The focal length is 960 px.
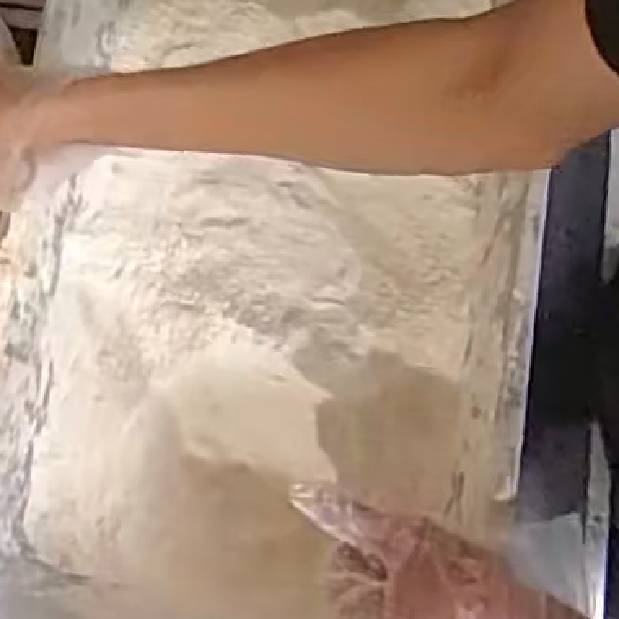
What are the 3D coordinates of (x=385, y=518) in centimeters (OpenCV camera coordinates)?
(4.2, 11.7, 57.3)

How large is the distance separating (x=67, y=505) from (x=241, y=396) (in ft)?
0.47

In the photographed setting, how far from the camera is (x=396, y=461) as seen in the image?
0.69 metres

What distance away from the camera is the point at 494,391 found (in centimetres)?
60.2

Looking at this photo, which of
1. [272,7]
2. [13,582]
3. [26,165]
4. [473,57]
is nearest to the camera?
[473,57]

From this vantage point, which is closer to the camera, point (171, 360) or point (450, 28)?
point (450, 28)

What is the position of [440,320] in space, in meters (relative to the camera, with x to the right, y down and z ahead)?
(0.089, 0.006, 0.678)

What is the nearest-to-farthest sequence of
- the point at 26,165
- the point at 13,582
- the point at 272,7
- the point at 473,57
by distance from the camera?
the point at 473,57
the point at 26,165
the point at 13,582
the point at 272,7

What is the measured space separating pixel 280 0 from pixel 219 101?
0.720 ft

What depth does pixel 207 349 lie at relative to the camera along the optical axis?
0.68 metres

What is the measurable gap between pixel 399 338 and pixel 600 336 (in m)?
0.15

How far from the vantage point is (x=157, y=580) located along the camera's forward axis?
2.259 feet

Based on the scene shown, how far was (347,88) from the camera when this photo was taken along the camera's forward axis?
481 millimetres

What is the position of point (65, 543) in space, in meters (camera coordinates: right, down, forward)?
(-0.170, 0.160, 0.684)

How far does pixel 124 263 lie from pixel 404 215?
0.21 m

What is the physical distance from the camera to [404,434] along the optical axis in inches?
27.28

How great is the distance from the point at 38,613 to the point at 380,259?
0.33 meters

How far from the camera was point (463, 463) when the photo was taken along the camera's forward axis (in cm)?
63.5

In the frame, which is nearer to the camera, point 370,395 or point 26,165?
point 26,165

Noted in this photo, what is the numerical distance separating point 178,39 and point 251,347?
0.24 meters

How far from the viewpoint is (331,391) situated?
686mm

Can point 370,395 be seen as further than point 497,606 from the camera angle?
Yes

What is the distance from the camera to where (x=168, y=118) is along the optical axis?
0.50 m
